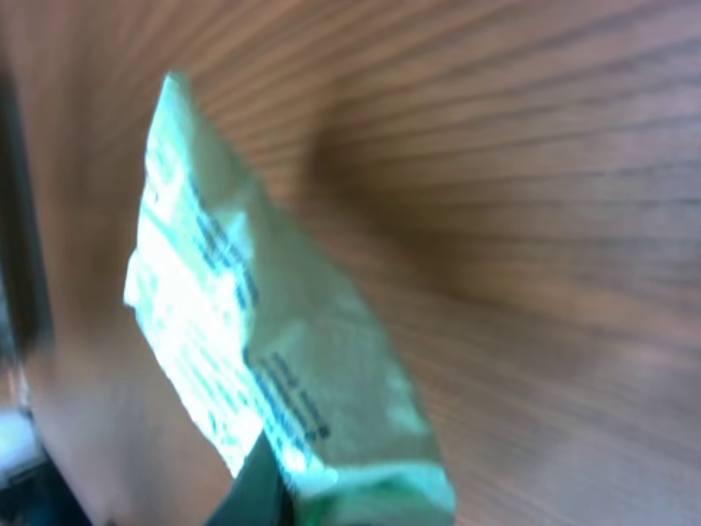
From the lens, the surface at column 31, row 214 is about 51 centimetres away.
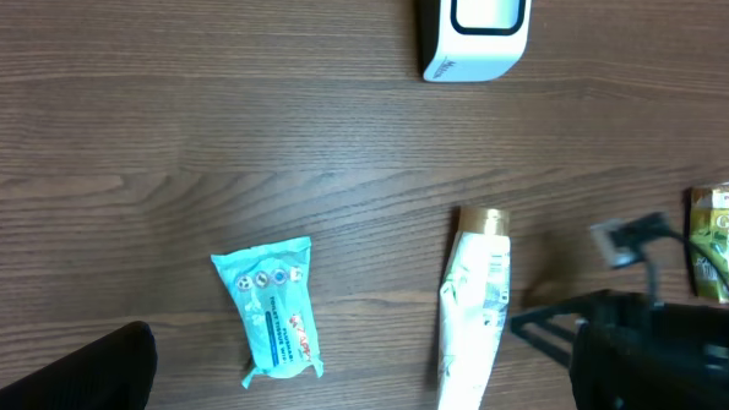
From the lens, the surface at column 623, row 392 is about 7 centimetres away.
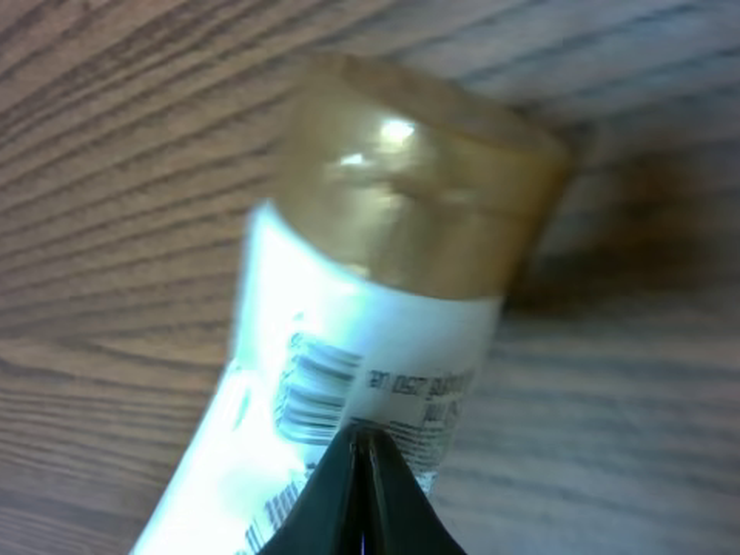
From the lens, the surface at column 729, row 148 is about 9 centimetres away.
